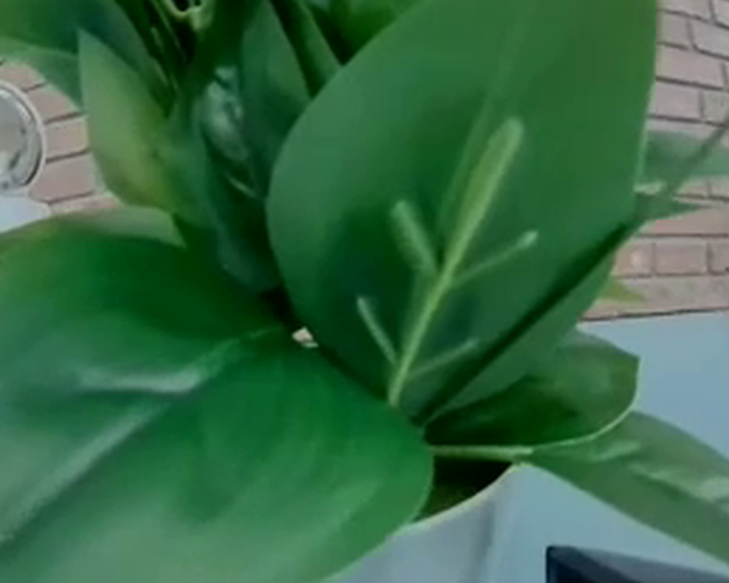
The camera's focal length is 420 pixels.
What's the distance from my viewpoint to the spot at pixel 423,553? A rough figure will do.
6 cm
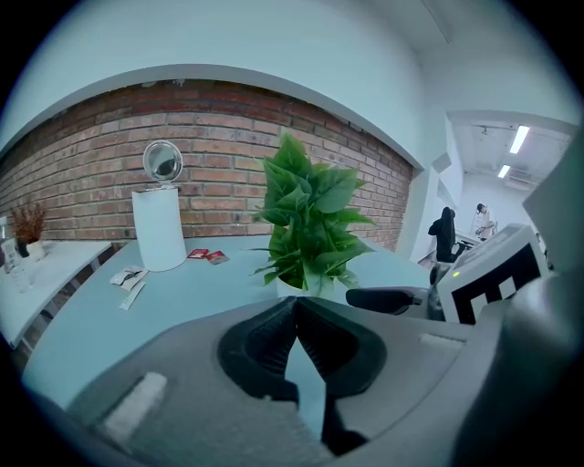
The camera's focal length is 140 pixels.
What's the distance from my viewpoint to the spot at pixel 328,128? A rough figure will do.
61 cm
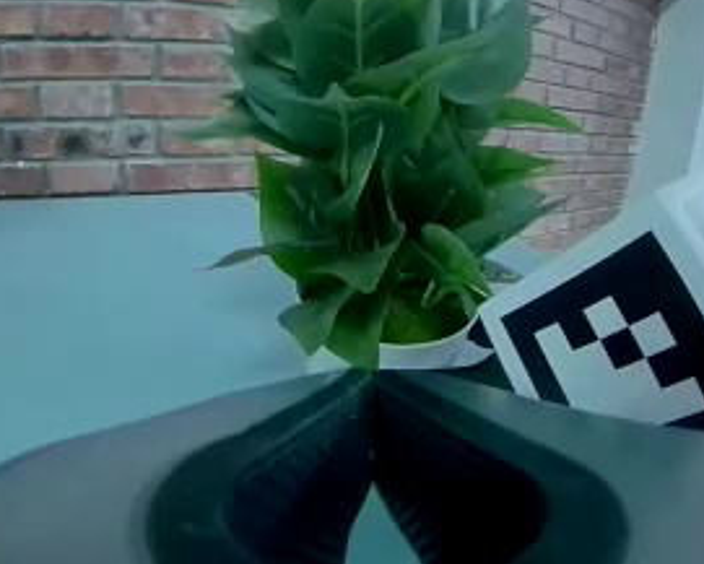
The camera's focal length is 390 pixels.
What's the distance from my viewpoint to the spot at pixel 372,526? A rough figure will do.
19 cm
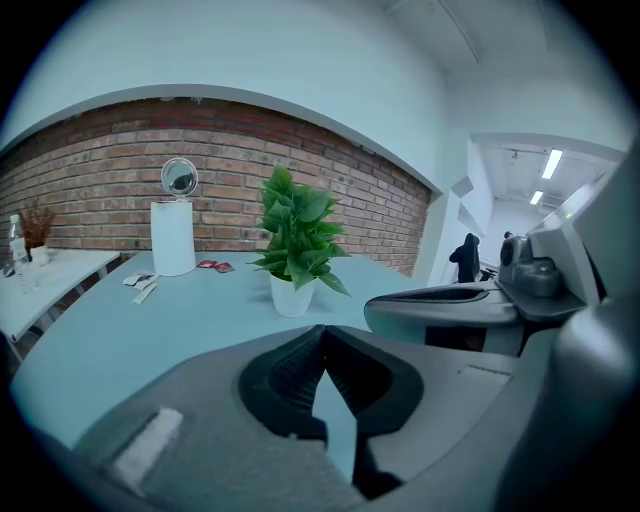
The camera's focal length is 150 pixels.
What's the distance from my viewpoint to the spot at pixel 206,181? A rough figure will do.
50 cm
